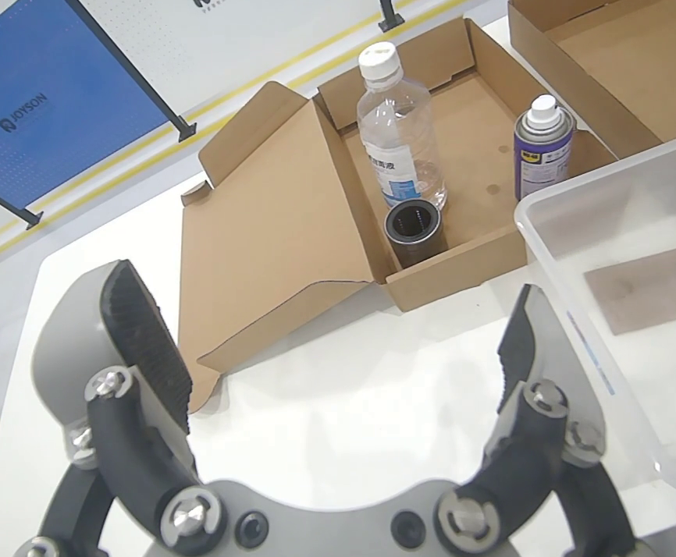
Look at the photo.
Which lies at the greater depth: point <318, 79> or point <201, 396>? Reply in plain English.
Point <318, 79> is deeper.
How far is it from point <318, 79> over to point <282, 118>? Use centimetres. Reply in plain English.
Best guess: 188.9 cm.
I'd like to know which is nearer the camera: point <346, 303> or point <451, 106>. Reply in plain English.
Pretty sure it's point <346, 303>.
Work out whether point <76, 108> or point <282, 118> is the more distant one. Reply in plain English.
Point <76, 108>.
Camera distance of point <633, 343>? Use centimetres. Reply in plain English.
About 28.7 cm from the camera.
